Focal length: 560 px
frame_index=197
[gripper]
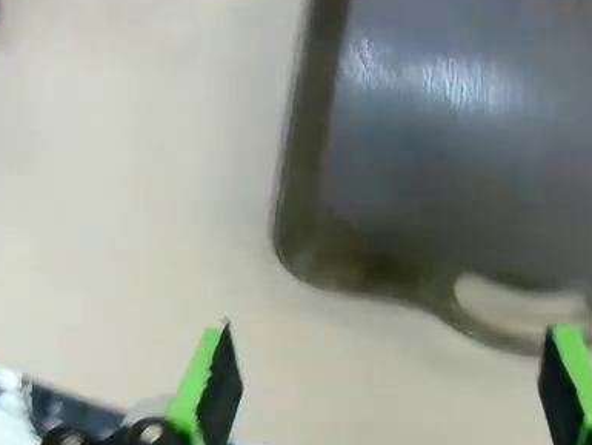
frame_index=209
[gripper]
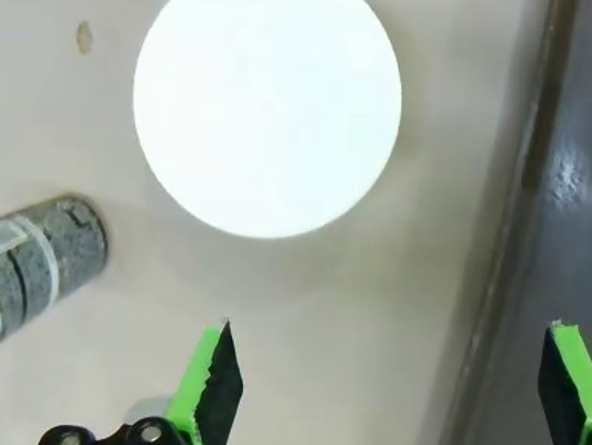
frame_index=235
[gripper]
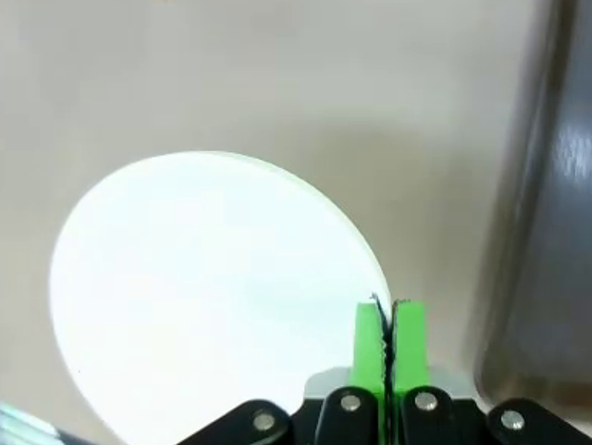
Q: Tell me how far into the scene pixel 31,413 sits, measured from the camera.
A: Around 43.6 centimeters
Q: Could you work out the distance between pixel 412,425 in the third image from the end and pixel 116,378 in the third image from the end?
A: Around 19.8 centimeters
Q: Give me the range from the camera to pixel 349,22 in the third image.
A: Around 30.8 centimeters
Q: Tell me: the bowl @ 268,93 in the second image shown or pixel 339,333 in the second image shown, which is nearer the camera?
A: The bowl @ 268,93 in the second image shown
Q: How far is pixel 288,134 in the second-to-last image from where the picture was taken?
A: Around 22.0 centimeters
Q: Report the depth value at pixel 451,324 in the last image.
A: Around 33.2 centimeters
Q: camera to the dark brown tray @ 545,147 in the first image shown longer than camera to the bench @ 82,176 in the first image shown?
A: No
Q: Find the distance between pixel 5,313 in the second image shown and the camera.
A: Around 21.4 centimeters
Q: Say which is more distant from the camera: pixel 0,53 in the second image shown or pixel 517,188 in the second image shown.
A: Pixel 0,53 in the second image shown
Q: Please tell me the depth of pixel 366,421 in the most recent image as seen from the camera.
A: Around 10.4 centimeters
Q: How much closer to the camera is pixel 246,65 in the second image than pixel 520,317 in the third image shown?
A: 10.1 centimeters
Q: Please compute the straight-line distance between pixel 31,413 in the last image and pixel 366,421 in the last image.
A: Around 43.5 centimeters
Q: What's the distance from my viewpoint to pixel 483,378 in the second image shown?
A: Around 27.5 centimeters
